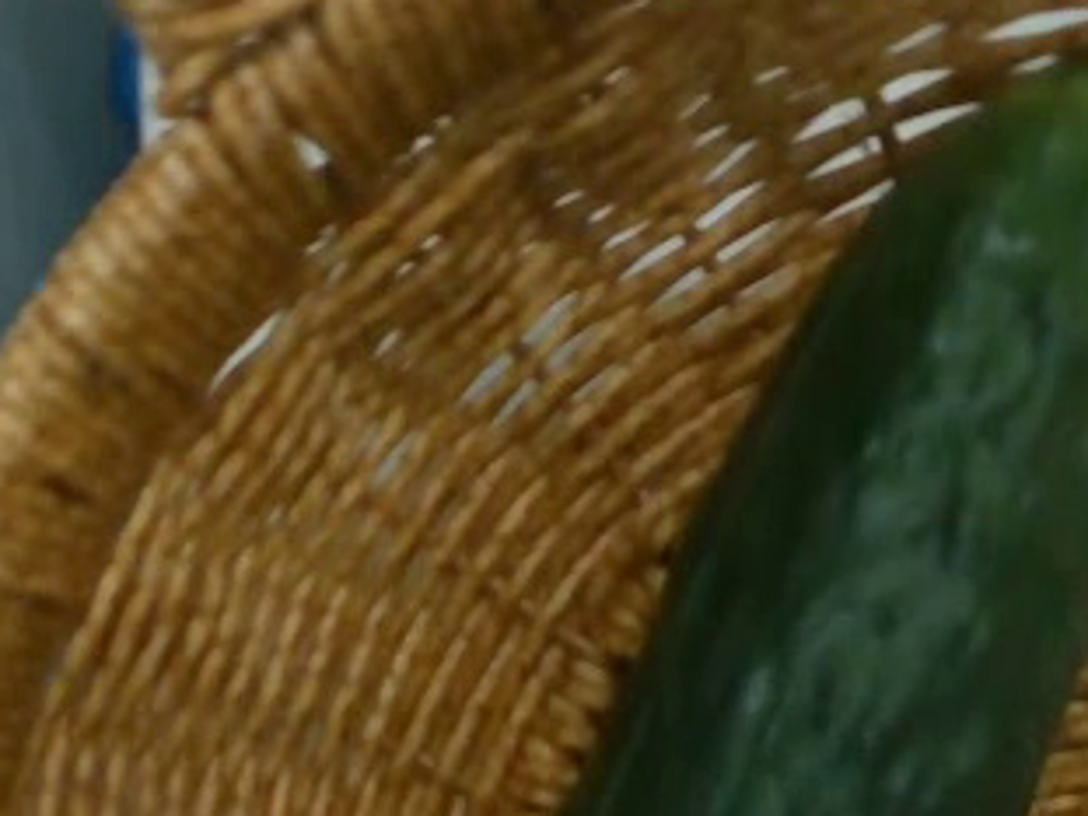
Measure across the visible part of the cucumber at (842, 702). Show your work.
Physical span: about 3.8 cm
Edges: (659, 617), (1036, 793)
Span in the image = sqrt((1036 - 659)^2 + (793 - 617)^2) = 416 px
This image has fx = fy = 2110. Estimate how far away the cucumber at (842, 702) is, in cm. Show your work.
Depth = focal length * physical span / span in the image = 2110 * 3.8 / 416 = 19.3 cm
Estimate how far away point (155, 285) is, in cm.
19.9
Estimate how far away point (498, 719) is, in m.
0.239
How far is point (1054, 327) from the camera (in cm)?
19.3
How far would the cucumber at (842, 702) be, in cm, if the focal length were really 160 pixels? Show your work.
Depth = focal length * physical span / span in the image = 160 * 3.8 / 416 = 1.5 cm
